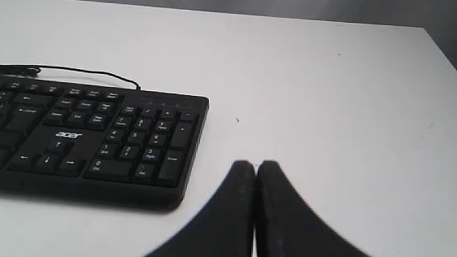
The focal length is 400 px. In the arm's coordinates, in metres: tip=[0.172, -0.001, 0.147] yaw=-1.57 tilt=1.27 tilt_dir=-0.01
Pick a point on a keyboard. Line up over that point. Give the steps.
Keyboard: at (97, 148)
Where the gripper would land: below the image
Offset right in the image ≈ -0.124 m
Offset up in the image ≈ 0.178 m
Image right, in the arm's axes = (cos(yaw), sin(yaw)) = (cos(-1.57), sin(-1.57)) = (0.001, -1.000)
Image up, in the arm's axes = (-sin(yaw), cos(yaw)) = (1.000, 0.001)
Move = offset right × image right + offset up × image up = -0.124 × (0.001, -1.000) + 0.178 × (1.000, 0.001) = (0.178, 0.124) m
Target = tip + move = (0.172, -0.001) + (0.178, 0.124) = (0.350, 0.123) m
Distance to move = √(0.178² + 0.124²) = 0.217 m
Lined up before moving (within 0.02 m)? 0.217 ≥ 0.02, so no
